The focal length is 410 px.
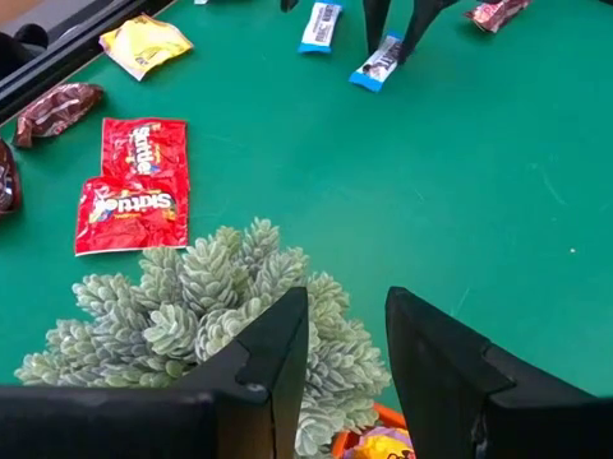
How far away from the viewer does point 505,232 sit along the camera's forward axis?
1.133 ft

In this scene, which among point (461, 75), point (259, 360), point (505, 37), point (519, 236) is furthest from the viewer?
point (505, 37)

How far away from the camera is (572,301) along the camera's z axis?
319mm

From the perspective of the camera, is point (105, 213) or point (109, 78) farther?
point (109, 78)

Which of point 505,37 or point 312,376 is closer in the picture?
point 312,376

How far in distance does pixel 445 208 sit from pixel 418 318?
0.29 m

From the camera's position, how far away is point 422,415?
7.6cm

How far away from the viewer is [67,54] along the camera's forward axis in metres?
0.40

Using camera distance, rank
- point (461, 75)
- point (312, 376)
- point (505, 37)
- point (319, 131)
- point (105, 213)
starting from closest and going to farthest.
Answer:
point (312, 376), point (105, 213), point (319, 131), point (461, 75), point (505, 37)

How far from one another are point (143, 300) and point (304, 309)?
10.8 centimetres

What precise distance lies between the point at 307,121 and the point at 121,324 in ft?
0.92

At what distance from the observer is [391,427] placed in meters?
0.20

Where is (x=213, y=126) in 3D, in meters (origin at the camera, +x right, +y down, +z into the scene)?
(-0.086, -0.095, 0.380)

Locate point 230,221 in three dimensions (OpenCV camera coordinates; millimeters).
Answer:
(-62, -7, 333)

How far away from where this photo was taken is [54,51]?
0.40 metres

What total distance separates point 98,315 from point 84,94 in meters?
0.27

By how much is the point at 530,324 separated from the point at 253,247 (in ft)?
0.75

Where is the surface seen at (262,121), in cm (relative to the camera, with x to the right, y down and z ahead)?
(-4.2, -10.1, 38.7)

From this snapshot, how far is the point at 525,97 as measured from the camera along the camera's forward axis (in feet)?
1.40

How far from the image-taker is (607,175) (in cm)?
38.3

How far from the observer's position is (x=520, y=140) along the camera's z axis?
397 millimetres

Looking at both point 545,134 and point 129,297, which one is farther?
point 545,134

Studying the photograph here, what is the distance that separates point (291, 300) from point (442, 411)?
38mm
